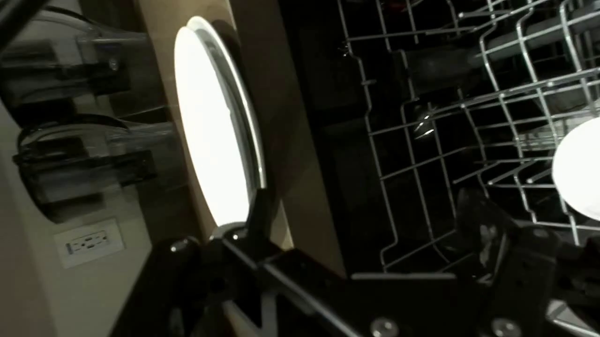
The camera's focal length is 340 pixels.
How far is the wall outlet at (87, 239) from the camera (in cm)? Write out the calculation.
Actual size ≈ 7.9 cm
Opposite edges: (83, 225), (94, 259)
Apparent size = sqrt((94 - 83)^2 + (259 - 225)^2) = 36 px
Distance = focal length * actual size / apparent size = 340 * 7.9 / 36 = 74.6 cm
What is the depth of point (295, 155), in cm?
27.1
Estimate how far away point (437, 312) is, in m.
0.084
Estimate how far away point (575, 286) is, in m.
0.113
